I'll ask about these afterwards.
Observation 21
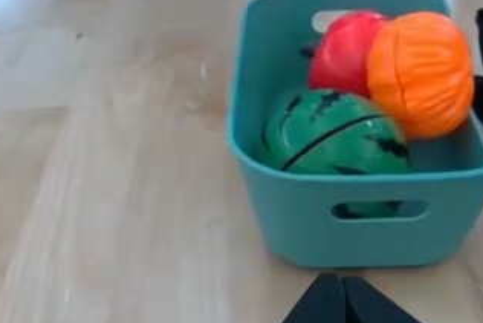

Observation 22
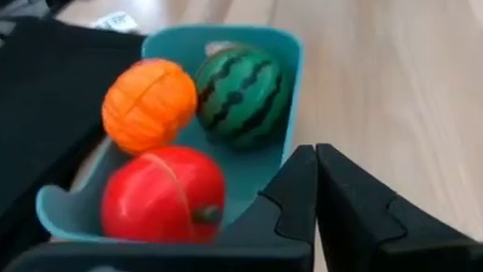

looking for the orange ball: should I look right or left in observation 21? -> right
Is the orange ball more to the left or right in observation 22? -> left
